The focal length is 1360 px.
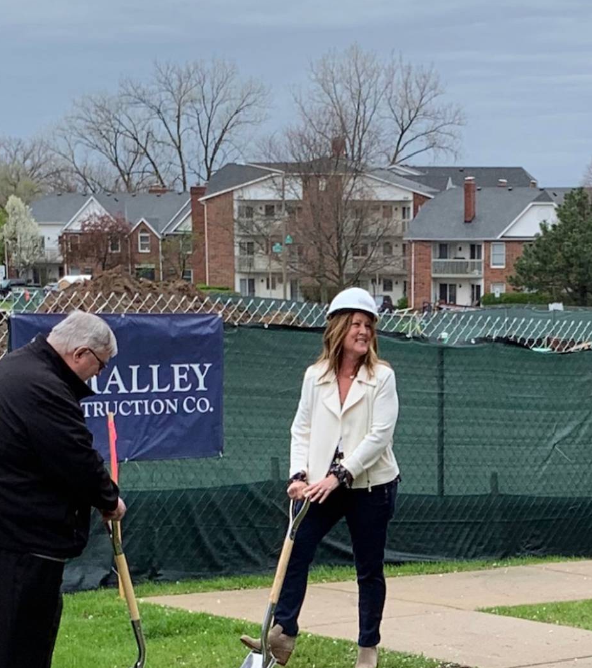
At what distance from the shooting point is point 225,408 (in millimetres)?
9180

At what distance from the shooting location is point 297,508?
6.60 m

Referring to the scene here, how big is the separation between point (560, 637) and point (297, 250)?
59.8 meters

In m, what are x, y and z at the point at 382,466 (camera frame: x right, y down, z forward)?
(0.40, 0.61, 6.25)

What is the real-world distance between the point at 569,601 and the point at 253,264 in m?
71.8

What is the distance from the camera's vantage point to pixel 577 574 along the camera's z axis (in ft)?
31.1

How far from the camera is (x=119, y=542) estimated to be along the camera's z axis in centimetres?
566

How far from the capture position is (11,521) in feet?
17.0

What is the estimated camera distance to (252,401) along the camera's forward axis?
30.5 ft

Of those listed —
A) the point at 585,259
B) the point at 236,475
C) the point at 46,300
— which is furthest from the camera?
the point at 585,259

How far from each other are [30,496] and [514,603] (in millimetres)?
4032

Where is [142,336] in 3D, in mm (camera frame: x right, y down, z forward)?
(-976, 19, 8679)

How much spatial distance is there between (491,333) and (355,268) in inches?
1791

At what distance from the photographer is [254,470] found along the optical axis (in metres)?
9.30

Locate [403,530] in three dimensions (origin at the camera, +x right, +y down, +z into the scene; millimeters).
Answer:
(787, 1435, 9885)

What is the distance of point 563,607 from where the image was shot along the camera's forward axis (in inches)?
318

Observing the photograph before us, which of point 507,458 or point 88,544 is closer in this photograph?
point 88,544

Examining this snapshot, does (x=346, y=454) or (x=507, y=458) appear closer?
(x=346, y=454)

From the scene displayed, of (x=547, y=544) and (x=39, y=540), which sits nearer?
(x=39, y=540)

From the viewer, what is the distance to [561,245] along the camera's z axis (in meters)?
55.1

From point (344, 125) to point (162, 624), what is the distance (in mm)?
59559

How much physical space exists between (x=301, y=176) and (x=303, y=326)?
55.4m

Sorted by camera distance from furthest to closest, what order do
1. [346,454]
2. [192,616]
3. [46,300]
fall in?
[46,300], [192,616], [346,454]
